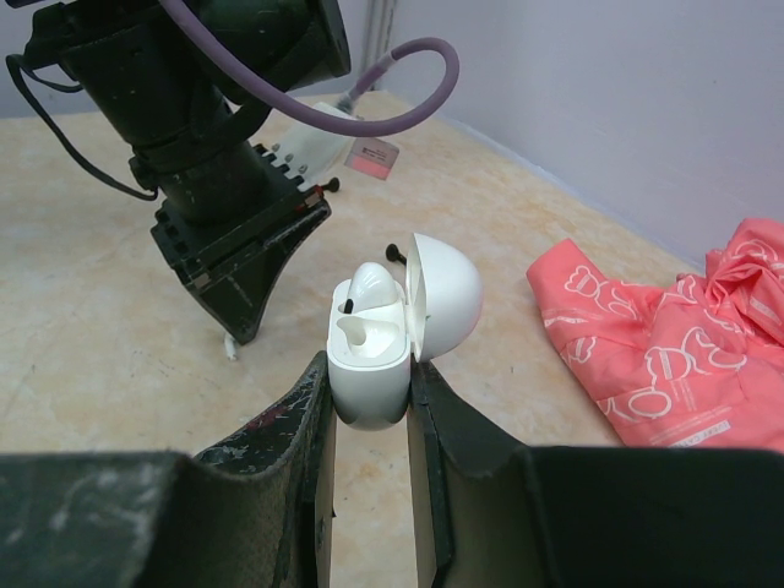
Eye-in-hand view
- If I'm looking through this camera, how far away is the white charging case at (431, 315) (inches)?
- 4.2 in
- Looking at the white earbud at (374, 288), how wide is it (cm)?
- 1.3 cm
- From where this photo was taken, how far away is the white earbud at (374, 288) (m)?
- 0.131 m
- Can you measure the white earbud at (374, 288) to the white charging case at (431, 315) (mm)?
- 28 mm
